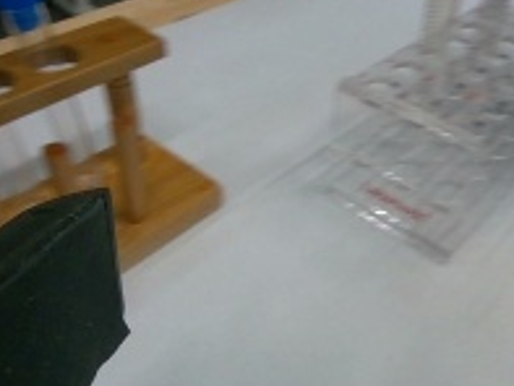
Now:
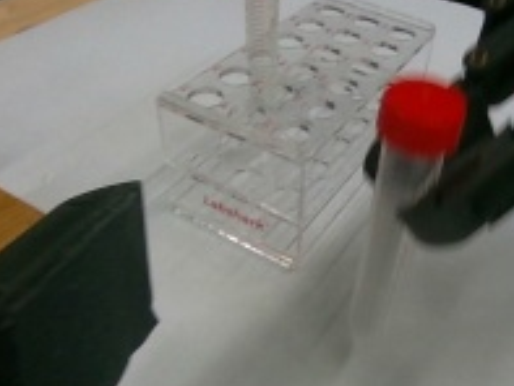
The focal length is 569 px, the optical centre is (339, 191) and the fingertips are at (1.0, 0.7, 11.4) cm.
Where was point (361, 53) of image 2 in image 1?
out of view
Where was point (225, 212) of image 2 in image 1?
[382, 199]
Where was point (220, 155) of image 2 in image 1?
[379, 143]
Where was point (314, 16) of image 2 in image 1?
[477, 22]
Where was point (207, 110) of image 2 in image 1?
[386, 97]
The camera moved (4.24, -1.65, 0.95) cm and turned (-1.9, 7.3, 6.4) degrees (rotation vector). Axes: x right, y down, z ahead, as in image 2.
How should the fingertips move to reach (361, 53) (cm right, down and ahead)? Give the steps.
In image 1: out of view, so can't triangulate
Estimated depth ≈ 31.4 cm
Right of the camera = (x - centre x) * depth / focal length = (361 - 339) * 31.4 / 569 = 1.2 cm
Down from the camera = (y - centre y) * depth / focal length = (53 - 191) * 31.4 / 569 = -7.6 cm
From the fingertips = (right, down, depth) - fingertips = (1.2, -7.6, 31.4) - (1.0, 0.7, 11.4) = (0.2, -8.3, 20.0) cm
Between the fingers? no
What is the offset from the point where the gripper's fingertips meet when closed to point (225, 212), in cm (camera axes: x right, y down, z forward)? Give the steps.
In image 1: (382, 199)
Lens distortion: small
Without the rotation = (382, 199) rotated by (1.9, -7.3, -6.4) degrees = (309, 179)
Disparity in x = 309 - 225 = 84 px
Pixels from centre = 309 - 339 = -30 px
Depth = (focal length * move right - pixels from centre * move ahead) / disparity = (569 * 4.24 - (-30) * 0.95) / 84 = (2412.56 - (-28.5)) / 84 = 2441.06 / 84 = 29.1 cm
Right of the camera = (x - centre x) * depth / focal length = (225 - 339) * 29.1 / 569 = -5.8 cm
Down from the camera = (y - centre y) * depth / focal length = (212 - 191) * 29.1 / 569 = 1.1 cm
From the fingertips = (right, down, depth) - fingertips = (-5.8, 1.1, 29.1) - (1.0, 0.7, 11.4) = (-6.8, 0.4, 17.7) cm
Between the fingers? no
